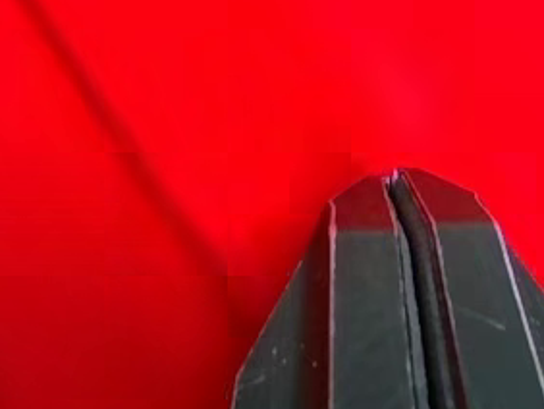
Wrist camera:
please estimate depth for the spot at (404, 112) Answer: ~10.1 cm
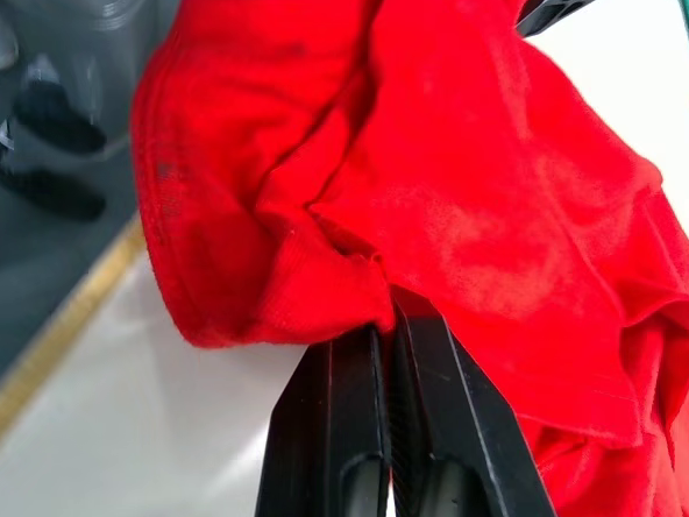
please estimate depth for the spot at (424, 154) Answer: ~11.1 cm
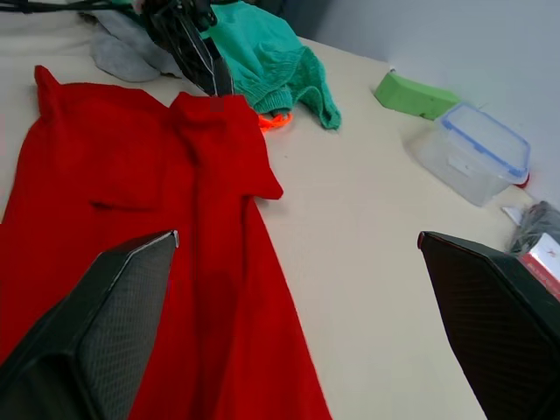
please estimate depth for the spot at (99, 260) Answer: ~7.2 cm
